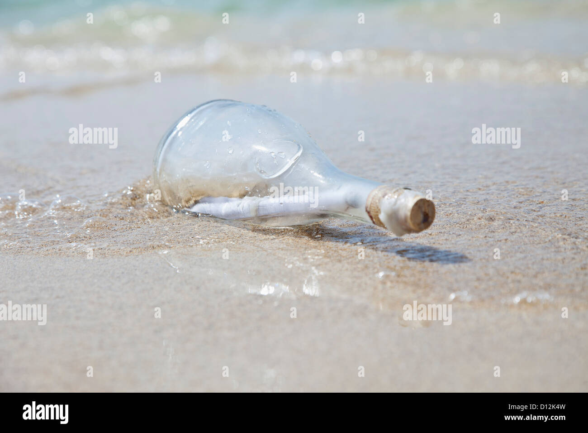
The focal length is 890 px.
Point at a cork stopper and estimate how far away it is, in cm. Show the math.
Location: (400, 209)
Edge pixels: (366, 201), (434, 218)
Apparent span = √((434 − 366)² + (218 − 201)²) = 70 px
Real span ≈ 4.1 cm
Depth = focal length × real span / apparent span = 890 × 4.1 / 70 = 52.1 cm
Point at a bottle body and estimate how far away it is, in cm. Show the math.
Location: (254, 168)
Edge pixels: (158, 145), (381, 198)
Apparent span = √((381 − 158)² + (198 − 145)²) = 229 px
Real span ≈ 15.6 cm
Depth = focal length × real span / apparent span = 890 × 15.6 / 229 = 60.6 cm
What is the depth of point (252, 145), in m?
0.61
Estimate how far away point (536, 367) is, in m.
0.46
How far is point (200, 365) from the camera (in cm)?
47.5
